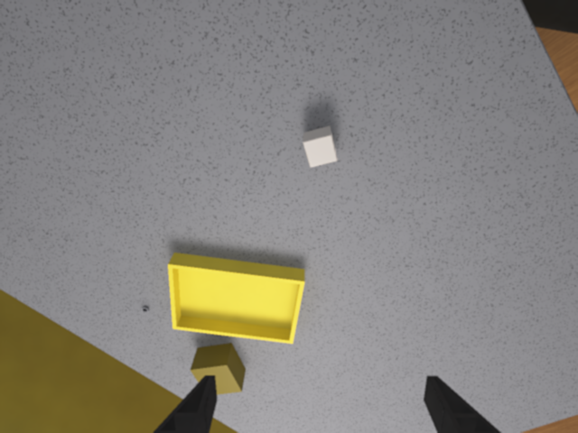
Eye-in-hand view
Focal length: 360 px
Input: What distance separates the tray near <235, 297> from the camera?
Output: It's 525 millimeters away.
Input: What distance separates the cube near <320, 146> from the camera?
Output: It's 369 millimeters away.
Input: What distance separates the block near <220, 366> from the camera?
Output: It's 551 millimeters away.
Input: What distance separates pixel <499, 311> from the camera?
Output: It's 517 millimeters away.
Input: What distance separates pixel <26, 385> from the camera?
Output: It's 703 millimeters away.
